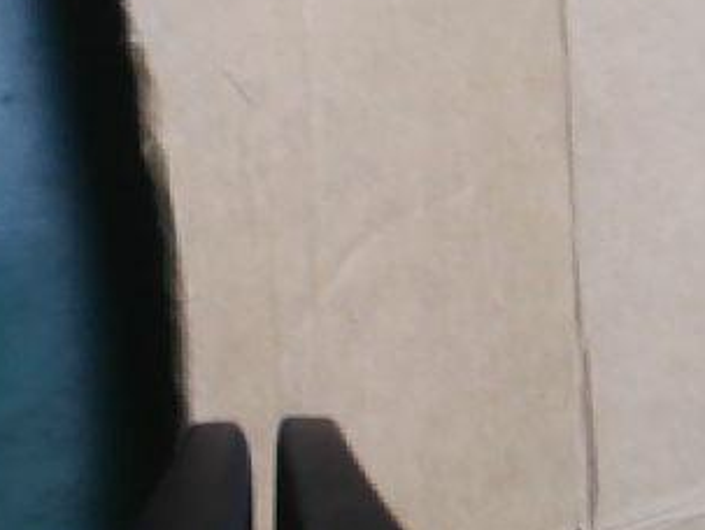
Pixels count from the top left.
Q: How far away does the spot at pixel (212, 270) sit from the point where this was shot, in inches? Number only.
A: 7.9
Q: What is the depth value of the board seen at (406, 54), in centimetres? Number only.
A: 21.8
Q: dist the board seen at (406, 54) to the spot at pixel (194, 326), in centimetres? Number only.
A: 6.6
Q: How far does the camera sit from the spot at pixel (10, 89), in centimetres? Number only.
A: 18.5
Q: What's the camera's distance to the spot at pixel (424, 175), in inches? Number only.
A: 8.7
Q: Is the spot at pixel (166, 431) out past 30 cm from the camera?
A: no
